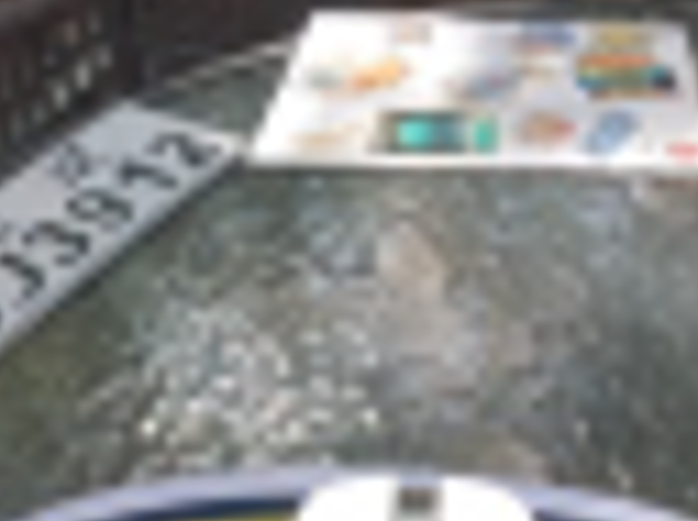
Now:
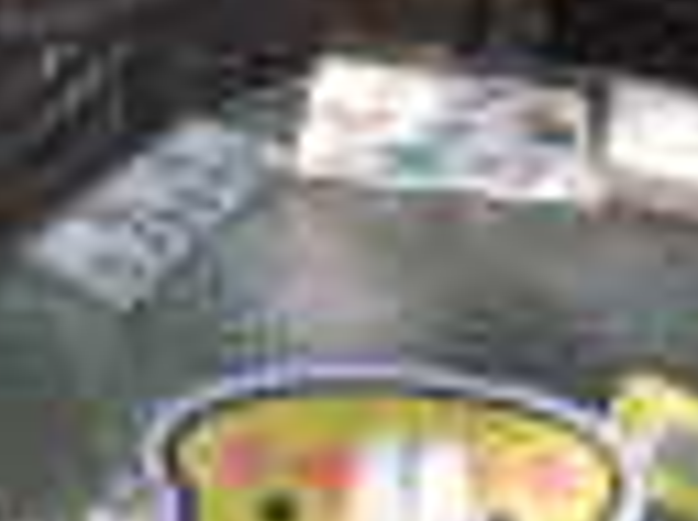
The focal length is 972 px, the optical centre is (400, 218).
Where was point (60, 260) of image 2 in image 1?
out of view
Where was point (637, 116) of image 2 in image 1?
out of view
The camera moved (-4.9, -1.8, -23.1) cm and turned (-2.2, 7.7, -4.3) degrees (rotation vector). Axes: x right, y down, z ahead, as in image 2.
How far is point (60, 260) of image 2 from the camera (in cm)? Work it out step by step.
Same point in image 1: out of view, so can't triangulate
Depth ≈ 55.9 cm
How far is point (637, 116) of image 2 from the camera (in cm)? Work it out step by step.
Same point in image 1: out of view, so can't triangulate
Depth ≈ 69.2 cm
